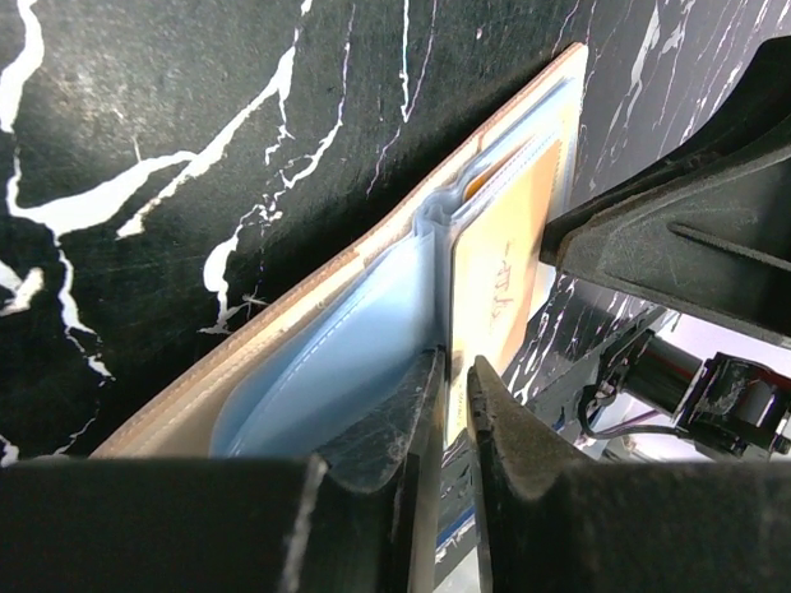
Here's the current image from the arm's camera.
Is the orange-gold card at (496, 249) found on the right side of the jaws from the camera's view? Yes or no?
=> yes
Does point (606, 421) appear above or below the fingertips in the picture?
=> In the picture, point (606, 421) is below the fingertips.
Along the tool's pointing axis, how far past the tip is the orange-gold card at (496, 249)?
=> Close to 0.022 metres.
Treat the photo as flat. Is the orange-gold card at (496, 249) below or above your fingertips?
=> The orange-gold card at (496, 249) appears above the fingertips in the photo.
